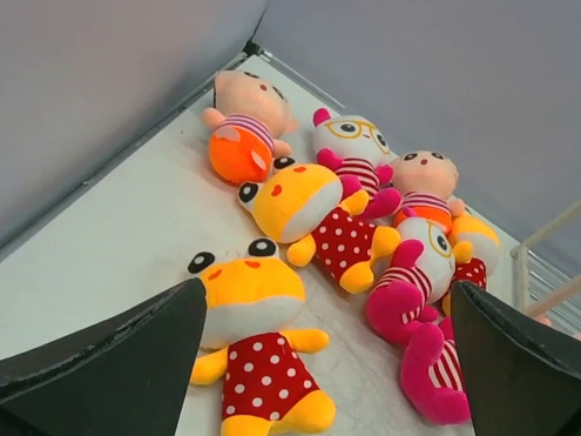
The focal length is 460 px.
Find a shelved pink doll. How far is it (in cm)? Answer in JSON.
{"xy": [351, 147], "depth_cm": 68.7}
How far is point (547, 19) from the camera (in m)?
0.711
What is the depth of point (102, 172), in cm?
53.8
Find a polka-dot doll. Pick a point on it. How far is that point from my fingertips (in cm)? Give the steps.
Where the fingertips would meet: at (329, 288), depth ~ 14.9 cm
Polka-dot doll: at (272, 395), depth ~ 40.8 cm
Ahead = object depth - fingertip depth = 40.8 - 14.9 = 25.9 cm
Right of the fingertips ~ -5.9 cm
Down from the fingertips ~ 12.4 cm
Straight-line distance = sqrt(ahead**2 + right**2 + down**2) = sqrt(25.9**2 + (-5.9)**2 + 12.4**2) = 29.3 cm
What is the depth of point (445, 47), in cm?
77.9
